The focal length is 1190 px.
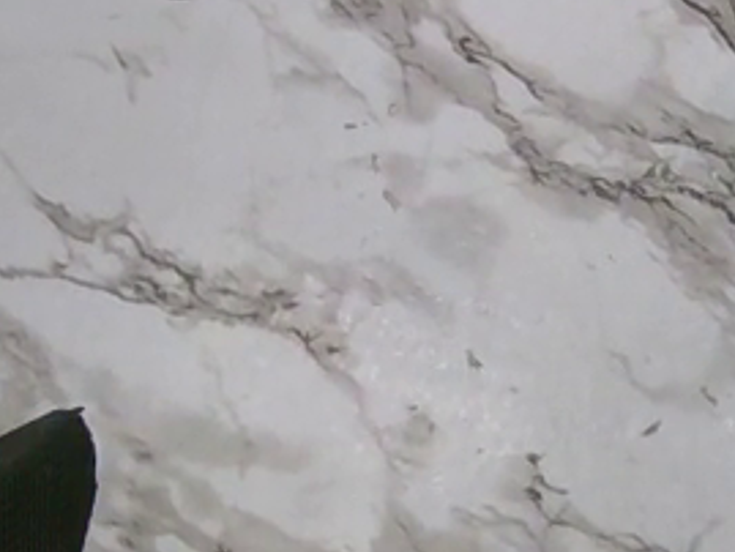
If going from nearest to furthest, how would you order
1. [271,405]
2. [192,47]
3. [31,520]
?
[31,520] < [271,405] < [192,47]

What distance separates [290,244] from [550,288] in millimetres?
78

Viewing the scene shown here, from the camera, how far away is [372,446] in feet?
1.125

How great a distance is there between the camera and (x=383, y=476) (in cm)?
34.1

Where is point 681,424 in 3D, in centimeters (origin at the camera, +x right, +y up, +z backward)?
(9.2, -4.4, -33.9)

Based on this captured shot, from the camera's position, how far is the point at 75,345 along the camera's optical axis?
35.3cm

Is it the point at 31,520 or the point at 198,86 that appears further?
the point at 198,86

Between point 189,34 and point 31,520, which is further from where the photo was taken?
point 189,34

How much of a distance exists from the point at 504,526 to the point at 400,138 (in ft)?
0.391

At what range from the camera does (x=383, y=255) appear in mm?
354

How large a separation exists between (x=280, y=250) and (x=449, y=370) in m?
0.061

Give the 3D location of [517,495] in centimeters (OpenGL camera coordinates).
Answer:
(4.4, -6.3, -33.8)

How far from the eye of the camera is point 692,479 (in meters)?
0.336

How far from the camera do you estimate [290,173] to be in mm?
360

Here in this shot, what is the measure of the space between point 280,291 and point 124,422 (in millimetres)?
58

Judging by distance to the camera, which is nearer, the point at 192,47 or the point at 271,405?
the point at 271,405

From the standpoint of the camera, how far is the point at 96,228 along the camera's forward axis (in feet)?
1.181

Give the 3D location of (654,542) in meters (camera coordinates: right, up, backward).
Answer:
(0.083, -0.077, -0.333)

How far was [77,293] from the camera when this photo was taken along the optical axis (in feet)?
1.169

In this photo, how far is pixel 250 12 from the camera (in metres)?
0.371

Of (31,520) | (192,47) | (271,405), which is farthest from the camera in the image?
(192,47)

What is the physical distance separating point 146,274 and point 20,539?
0.757 ft

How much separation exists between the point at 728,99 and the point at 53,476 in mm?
276
